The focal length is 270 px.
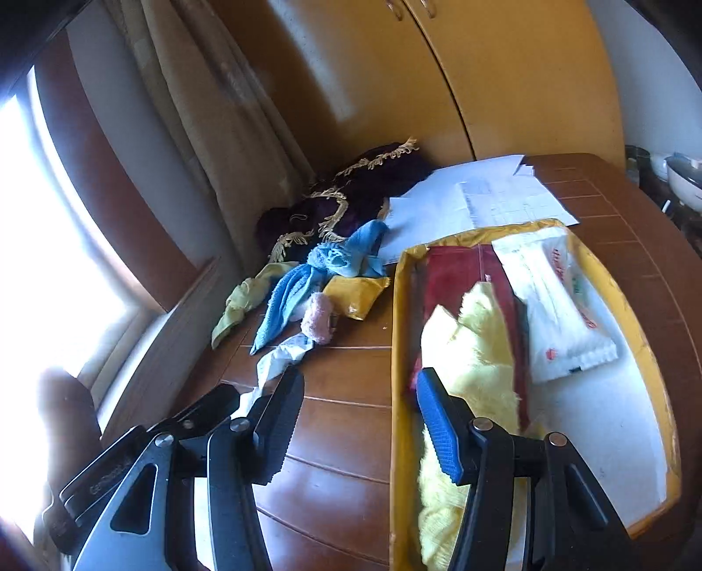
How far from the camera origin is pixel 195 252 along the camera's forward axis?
45.1cm

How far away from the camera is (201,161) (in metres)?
0.376

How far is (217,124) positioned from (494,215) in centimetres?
51.7

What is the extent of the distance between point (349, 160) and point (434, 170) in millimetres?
215

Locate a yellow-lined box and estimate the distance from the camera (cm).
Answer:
[402,343], 19.9 cm

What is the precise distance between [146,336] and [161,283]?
102 millimetres

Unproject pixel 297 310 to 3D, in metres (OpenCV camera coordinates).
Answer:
(-0.078, 0.012, 0.345)

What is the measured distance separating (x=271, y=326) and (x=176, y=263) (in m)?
0.242

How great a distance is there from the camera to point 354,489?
0.566ft

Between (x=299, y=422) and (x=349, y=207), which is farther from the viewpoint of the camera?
(x=349, y=207)

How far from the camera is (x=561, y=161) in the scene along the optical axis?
380 mm

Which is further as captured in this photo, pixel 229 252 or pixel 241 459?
pixel 229 252

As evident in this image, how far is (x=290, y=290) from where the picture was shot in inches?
13.85

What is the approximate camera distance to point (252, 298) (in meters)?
0.423

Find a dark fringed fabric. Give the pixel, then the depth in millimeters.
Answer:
[351,198], 479 millimeters

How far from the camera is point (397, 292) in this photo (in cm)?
23.5

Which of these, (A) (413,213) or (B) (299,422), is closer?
(B) (299,422)

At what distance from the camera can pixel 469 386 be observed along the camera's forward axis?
124 mm

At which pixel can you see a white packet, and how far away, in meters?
[562, 321], 0.149 meters

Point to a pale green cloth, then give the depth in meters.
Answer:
[237,308], 0.416 meters

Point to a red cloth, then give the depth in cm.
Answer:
(456, 264), 24.0 cm

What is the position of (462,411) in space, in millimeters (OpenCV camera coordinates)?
(37, 39, 85)

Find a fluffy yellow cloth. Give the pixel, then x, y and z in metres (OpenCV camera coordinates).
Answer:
(474, 360), at (0.061, 0.031, 0.128)
